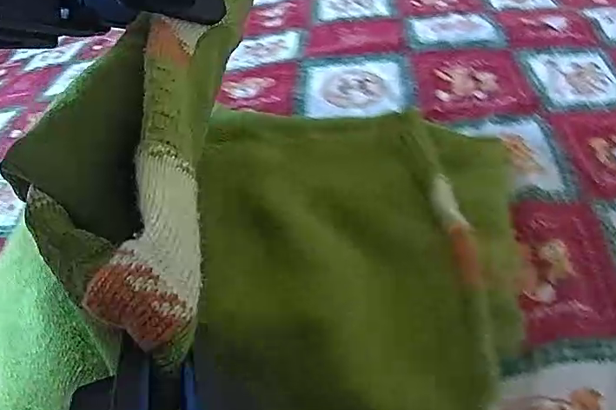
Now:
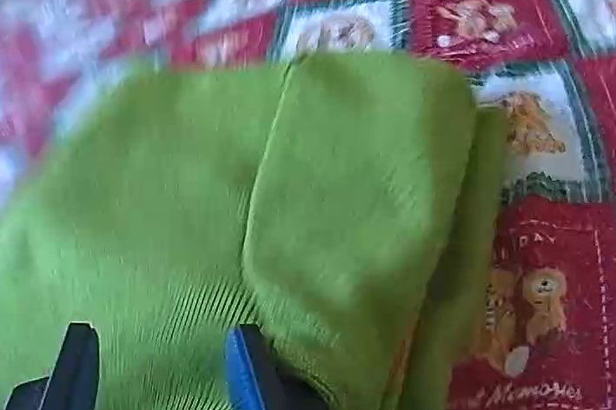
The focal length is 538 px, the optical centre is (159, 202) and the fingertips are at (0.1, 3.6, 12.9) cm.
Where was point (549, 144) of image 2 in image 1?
[536, 168]
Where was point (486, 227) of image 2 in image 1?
[510, 213]
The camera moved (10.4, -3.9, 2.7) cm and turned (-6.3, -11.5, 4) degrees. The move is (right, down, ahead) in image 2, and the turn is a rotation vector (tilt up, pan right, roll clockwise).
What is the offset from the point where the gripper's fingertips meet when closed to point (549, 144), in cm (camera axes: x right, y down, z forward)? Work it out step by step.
Same point in image 1: (536, 168)
Lens distortion: too large to triangulate
Estimated depth ≈ 17.8 cm
Right of the camera ≈ 16.1 cm
Down from the camera ≈ -2.4 cm
From the fingertips = (right, down, depth) - fingertips = (16.1, -2.4, 17.8) - (0.1, 3.6, 12.9) = (16.0, -6.0, 4.9) cm
Is that point where the fingertips would close? no
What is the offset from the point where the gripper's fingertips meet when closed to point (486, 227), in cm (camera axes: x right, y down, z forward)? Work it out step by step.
Same point in image 1: (510, 213)
Lens distortion: too large to triangulate
Estimated depth ≈ 15.5 cm
Right of the camera ≈ 10.9 cm
Down from the camera ≈ 0.8 cm
From the fingertips = (right, down, depth) - fingertips = (10.9, 0.8, 15.5) - (0.1, 3.6, 12.9) = (10.8, -2.8, 2.6) cm
Is that point where the fingertips would close? no
